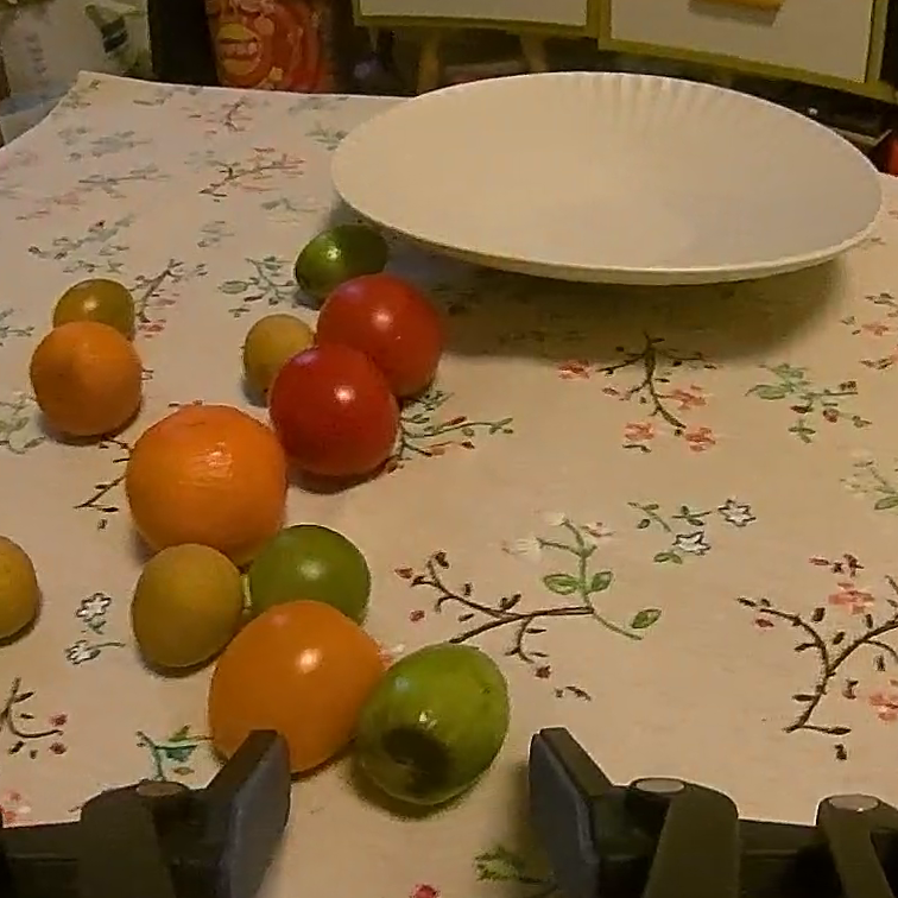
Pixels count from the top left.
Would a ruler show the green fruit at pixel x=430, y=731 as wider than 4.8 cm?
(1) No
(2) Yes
1

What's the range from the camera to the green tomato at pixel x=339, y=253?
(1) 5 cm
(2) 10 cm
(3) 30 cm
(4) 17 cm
3

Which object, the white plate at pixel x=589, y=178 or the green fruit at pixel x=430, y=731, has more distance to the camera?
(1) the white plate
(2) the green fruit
1

